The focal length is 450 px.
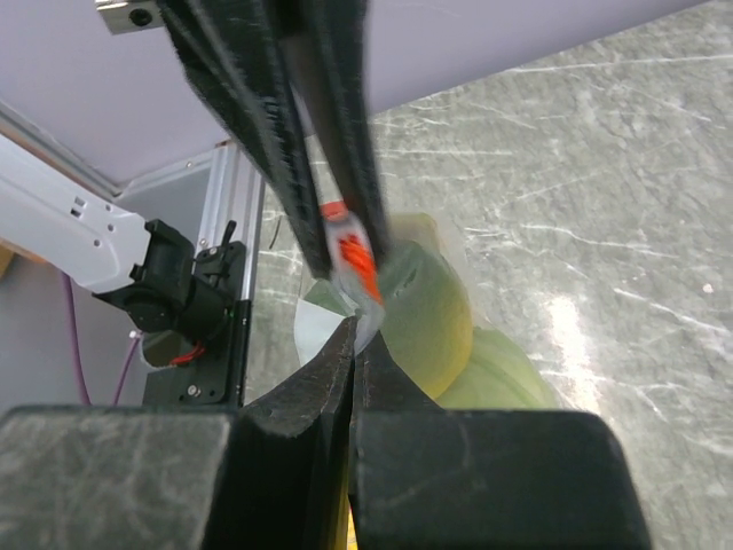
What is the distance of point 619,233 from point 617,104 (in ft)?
0.512

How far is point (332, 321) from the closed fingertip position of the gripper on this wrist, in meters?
0.011

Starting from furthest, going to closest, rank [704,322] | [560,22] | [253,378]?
[560,22] > [253,378] > [704,322]

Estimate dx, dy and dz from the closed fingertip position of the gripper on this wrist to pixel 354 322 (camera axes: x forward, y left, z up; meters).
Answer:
(-0.014, 0.001, 0.004)

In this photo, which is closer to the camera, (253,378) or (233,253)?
(253,378)

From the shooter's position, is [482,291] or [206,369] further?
[206,369]

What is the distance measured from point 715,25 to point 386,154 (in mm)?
370

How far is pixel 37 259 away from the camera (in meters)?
0.710

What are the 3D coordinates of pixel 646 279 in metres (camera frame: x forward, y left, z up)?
(0.375, -0.228, -0.005)

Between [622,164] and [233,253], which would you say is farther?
[233,253]

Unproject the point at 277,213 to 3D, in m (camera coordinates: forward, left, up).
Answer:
(0.573, 0.124, 0.075)

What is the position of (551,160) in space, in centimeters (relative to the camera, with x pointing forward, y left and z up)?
(46.2, -18.2, 11.5)

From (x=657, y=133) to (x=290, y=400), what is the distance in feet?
1.584

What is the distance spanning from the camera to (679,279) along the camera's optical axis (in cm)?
36.6

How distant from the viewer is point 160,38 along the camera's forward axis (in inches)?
21.00

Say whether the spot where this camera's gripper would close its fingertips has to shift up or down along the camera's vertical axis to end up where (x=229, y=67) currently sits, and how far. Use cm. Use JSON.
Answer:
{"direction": "up", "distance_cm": 6.0}

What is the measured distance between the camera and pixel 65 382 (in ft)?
1.865

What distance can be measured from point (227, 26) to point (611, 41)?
559mm

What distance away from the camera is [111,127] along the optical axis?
2.095 feet

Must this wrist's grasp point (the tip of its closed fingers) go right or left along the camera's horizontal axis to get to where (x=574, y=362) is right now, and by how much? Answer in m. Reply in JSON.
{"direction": "right", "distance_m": 0.168}

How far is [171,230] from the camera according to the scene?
426 mm

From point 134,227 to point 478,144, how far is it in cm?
36.1

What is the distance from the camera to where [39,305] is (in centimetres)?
66.5

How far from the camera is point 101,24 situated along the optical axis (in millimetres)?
514

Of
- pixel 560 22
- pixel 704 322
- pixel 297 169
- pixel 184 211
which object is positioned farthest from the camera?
pixel 184 211

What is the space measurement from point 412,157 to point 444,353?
40.6 cm

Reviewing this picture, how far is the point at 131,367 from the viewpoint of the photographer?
537 millimetres
